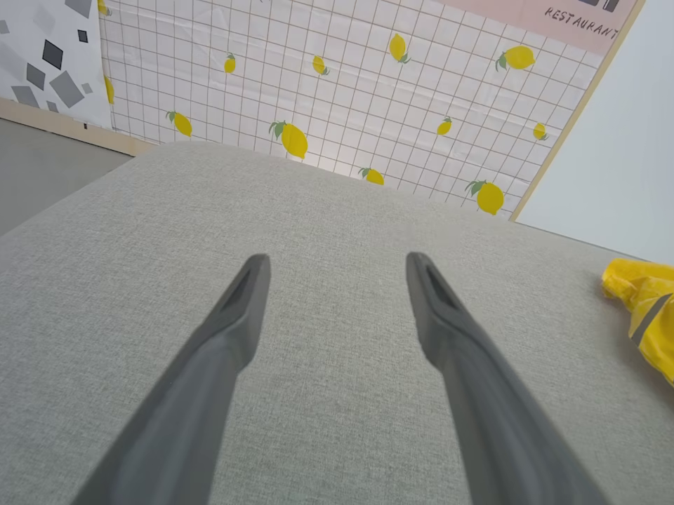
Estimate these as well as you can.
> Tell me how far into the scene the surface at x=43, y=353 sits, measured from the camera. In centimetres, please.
approximately 19.1cm
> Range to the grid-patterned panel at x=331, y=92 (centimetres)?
approximately 86.4cm
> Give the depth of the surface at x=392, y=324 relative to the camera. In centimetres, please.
approximately 26.2cm
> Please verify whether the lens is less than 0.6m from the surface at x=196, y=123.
no
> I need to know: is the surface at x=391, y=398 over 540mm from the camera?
no
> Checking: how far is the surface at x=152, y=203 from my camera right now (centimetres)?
approximately 32.2cm
